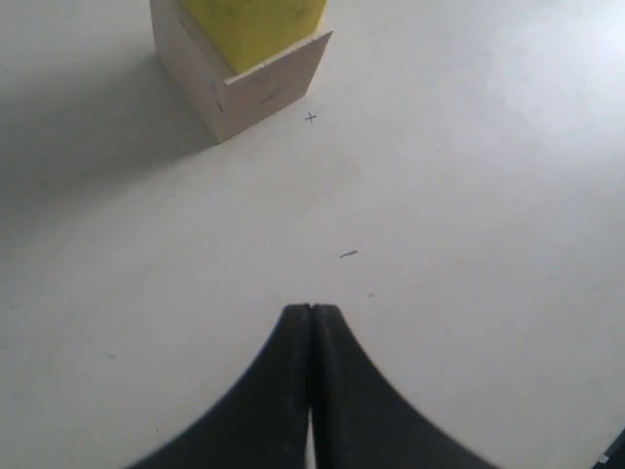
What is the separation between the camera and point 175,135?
336 mm

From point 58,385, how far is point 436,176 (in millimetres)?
291

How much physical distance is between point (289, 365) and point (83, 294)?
0.821ft

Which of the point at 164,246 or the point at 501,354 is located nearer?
the point at 164,246

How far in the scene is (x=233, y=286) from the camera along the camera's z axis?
0.317 meters

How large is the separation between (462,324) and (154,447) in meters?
0.217

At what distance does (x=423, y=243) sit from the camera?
357 mm

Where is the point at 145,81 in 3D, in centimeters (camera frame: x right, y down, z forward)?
(-11.7, -9.3, 34.2)

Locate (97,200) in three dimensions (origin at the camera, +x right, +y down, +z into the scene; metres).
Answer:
(-0.138, -0.008, 0.313)

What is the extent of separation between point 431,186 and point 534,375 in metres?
0.155

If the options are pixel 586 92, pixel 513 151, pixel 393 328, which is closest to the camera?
pixel 393 328

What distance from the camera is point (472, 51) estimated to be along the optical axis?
0.416 metres

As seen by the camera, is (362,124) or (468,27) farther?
(468,27)

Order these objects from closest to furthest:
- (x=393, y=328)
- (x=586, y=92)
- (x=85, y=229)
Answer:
(x=85, y=229), (x=393, y=328), (x=586, y=92)

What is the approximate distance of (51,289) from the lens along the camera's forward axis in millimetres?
293

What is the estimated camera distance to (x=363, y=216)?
0.352 meters

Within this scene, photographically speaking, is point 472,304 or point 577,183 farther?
point 577,183

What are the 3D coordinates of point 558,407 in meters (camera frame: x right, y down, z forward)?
(0.175, 0.138, 0.345)

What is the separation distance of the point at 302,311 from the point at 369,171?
26.1 centimetres

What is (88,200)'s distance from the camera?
1.022 ft

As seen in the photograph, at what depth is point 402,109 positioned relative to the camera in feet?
1.261

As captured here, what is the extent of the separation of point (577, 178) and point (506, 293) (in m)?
0.126

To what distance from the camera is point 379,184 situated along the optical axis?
0.362 m
